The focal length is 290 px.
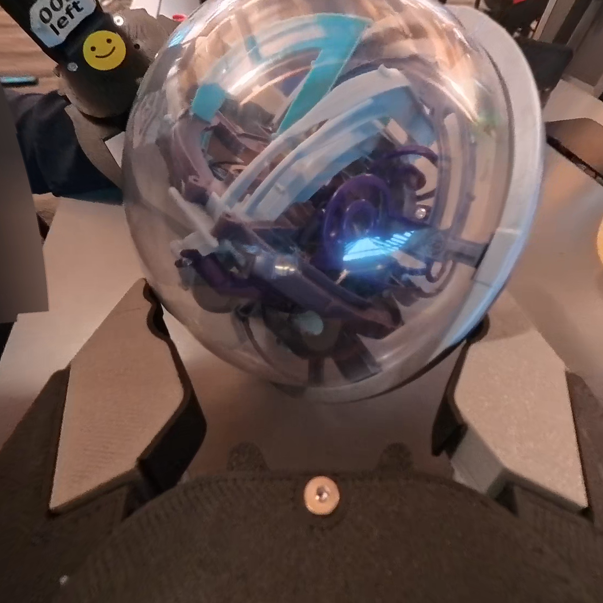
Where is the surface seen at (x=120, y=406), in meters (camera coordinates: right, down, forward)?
(-0.041, 0.024, 0.072)

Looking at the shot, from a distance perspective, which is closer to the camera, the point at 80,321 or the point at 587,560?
the point at 587,560

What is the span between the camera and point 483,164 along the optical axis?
0.073 m

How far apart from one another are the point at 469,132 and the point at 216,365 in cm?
19.2

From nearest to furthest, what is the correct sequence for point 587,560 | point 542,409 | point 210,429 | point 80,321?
1. point 587,560
2. point 542,409
3. point 210,429
4. point 80,321

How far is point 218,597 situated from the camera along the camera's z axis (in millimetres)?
41

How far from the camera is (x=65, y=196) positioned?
1.034 ft

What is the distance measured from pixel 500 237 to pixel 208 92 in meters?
0.090

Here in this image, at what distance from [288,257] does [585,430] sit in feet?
0.262

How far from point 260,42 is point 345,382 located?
4.06 inches

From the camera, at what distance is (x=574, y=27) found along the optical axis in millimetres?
506

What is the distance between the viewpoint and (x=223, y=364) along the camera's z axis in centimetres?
20.9

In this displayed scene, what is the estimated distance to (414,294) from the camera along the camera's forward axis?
3.19 inches

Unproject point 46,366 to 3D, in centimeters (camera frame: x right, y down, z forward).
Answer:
(-17.1, 4.3, 21.3)

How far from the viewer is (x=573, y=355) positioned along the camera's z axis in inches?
8.04

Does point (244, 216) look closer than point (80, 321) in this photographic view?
Yes

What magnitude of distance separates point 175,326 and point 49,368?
3.20 inches

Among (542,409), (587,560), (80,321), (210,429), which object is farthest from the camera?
(80,321)

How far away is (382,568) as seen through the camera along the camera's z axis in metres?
0.043

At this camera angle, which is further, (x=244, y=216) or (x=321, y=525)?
(x=244, y=216)

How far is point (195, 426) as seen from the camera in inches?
2.96

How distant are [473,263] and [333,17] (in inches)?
3.21

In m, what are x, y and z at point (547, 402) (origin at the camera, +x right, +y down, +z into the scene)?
(0.059, 0.024, 0.067)
